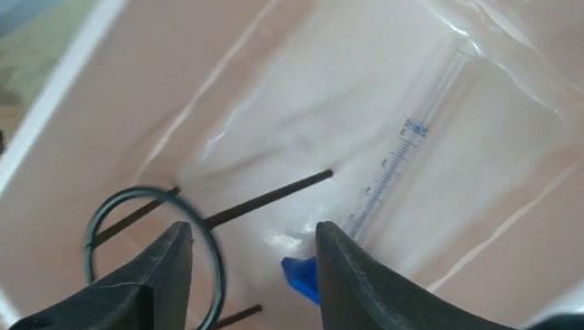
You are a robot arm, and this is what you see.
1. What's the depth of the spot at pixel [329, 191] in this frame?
Roughly 328 mm
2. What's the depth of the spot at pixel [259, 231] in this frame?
Roughly 346 mm
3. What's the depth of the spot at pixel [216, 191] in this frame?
Roughly 356 mm
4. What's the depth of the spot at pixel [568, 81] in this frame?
Roughly 266 mm
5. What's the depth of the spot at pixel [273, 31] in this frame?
Roughly 333 mm
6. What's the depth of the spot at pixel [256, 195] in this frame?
Roughly 345 mm
